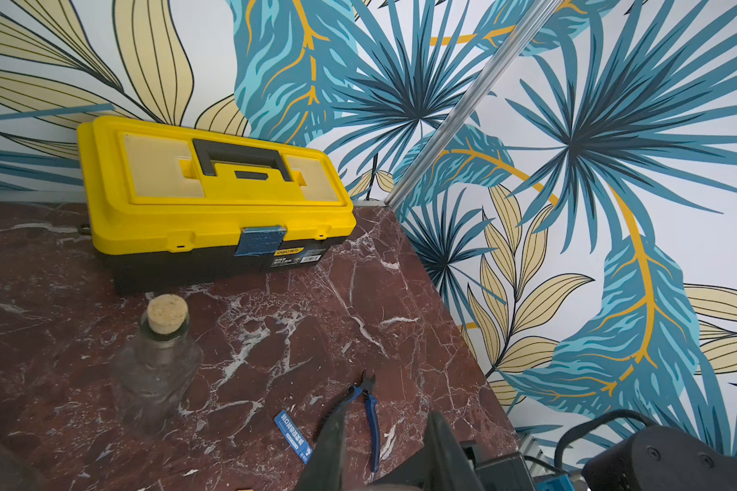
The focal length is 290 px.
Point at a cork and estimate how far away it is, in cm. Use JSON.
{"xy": [168, 307], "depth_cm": 19.9}
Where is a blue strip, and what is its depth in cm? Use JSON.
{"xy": [283, 421], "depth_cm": 45.0}
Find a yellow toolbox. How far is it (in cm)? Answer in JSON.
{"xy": [208, 206], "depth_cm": 36.9}
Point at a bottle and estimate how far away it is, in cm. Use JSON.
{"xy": [156, 363], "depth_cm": 22.7}
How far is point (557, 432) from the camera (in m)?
0.703
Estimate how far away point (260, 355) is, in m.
0.483
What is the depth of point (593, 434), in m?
0.647
